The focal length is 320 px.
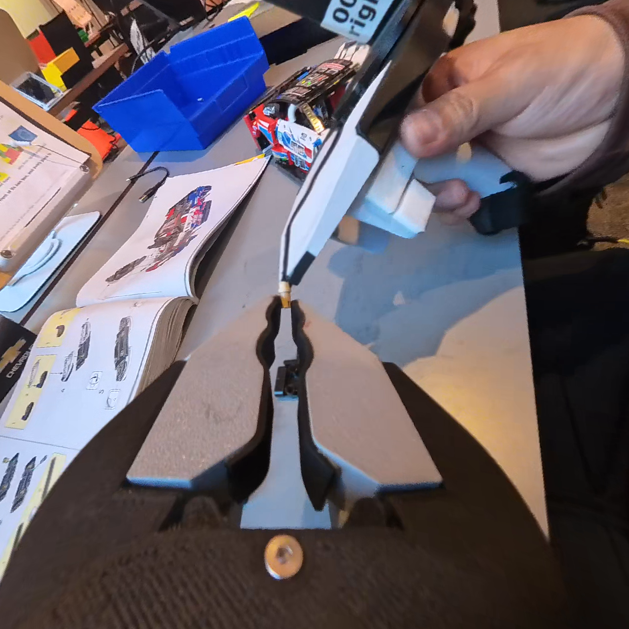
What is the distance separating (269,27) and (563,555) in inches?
33.34

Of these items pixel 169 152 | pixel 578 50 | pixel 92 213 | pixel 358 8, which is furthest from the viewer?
pixel 169 152

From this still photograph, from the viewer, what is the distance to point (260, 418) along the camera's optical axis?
7.5cm

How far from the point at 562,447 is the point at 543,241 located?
30.45 inches

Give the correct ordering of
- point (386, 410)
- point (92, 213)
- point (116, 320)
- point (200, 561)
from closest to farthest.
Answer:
1. point (200, 561)
2. point (386, 410)
3. point (116, 320)
4. point (92, 213)

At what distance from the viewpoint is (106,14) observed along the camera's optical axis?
15.454ft

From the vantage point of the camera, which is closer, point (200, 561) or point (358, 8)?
point (200, 561)

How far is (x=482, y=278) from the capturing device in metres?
0.231

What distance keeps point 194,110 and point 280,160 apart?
47.5 cm

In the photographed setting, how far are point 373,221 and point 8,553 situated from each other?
334mm

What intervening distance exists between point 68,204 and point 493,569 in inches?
24.19

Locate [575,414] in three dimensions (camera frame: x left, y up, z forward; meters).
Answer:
(-0.191, -0.076, 0.255)

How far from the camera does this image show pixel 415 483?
64 mm

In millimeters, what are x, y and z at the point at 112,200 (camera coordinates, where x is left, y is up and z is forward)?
(382, 212, 584)

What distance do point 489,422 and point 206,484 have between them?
0.163 metres

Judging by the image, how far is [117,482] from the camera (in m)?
0.059

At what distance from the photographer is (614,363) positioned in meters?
0.258

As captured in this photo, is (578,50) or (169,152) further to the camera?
(169,152)

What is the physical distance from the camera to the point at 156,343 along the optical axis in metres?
0.263

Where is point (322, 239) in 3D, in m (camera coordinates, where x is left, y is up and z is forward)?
(-0.002, 0.033, 0.145)

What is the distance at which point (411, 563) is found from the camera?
0.049m

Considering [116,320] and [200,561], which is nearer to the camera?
[200,561]

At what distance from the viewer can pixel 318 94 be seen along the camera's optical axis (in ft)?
1.124
